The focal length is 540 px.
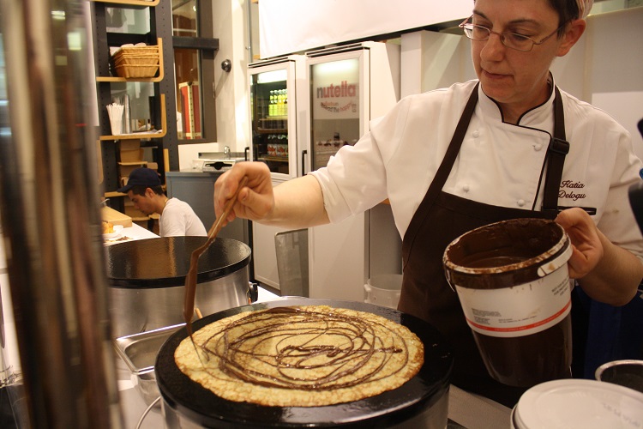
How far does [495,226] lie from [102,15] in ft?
17.5

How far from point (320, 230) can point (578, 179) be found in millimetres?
3596

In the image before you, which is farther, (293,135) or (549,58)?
(293,135)

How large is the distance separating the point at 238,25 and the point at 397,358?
268 inches

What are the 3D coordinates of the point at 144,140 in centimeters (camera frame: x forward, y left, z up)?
(643, 211, 88)

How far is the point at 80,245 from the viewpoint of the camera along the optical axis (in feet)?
0.71

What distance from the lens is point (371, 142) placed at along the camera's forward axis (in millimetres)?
1697

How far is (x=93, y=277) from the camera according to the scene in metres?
0.22

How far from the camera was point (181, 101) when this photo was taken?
25.2 ft

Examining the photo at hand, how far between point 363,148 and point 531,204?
1.75 feet

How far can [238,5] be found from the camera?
7.11 meters

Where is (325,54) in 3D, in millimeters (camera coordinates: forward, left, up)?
(4758, -34, 1406)

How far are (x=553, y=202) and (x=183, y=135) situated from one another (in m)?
6.73

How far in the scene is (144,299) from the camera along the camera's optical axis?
1480mm

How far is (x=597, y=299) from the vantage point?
143 centimetres

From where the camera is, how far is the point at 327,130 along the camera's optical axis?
5059mm

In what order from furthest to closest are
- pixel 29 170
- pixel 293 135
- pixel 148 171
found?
pixel 293 135
pixel 148 171
pixel 29 170

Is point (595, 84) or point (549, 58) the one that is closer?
point (549, 58)

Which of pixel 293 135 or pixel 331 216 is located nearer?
pixel 331 216

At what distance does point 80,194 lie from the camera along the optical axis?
212 mm

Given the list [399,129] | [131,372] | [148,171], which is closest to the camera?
[131,372]

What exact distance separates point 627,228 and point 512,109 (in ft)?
1.45

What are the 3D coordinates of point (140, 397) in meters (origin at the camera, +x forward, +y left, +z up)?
(1.34, 0.45, -0.45)
